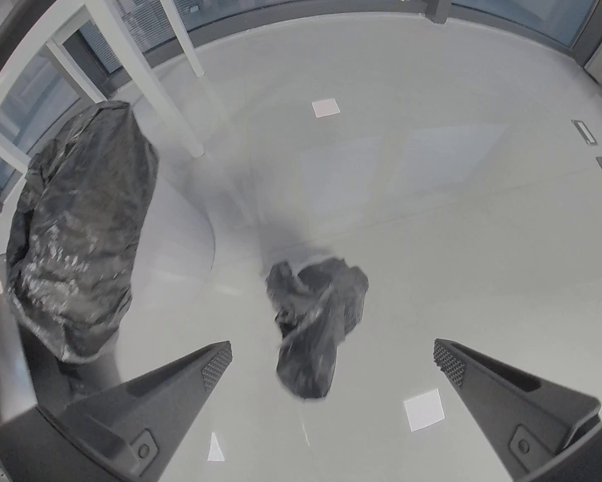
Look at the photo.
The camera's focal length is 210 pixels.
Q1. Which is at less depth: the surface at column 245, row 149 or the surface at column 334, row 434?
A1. The surface at column 334, row 434.

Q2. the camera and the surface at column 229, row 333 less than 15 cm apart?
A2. No.

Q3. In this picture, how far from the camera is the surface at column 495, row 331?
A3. 23.2 cm.

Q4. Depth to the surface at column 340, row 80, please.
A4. 44.4 cm.

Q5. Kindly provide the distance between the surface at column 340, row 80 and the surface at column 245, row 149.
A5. 29.5 cm.

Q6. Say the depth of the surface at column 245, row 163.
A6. 39.9 cm.

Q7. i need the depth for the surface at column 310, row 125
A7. 40.5 cm.

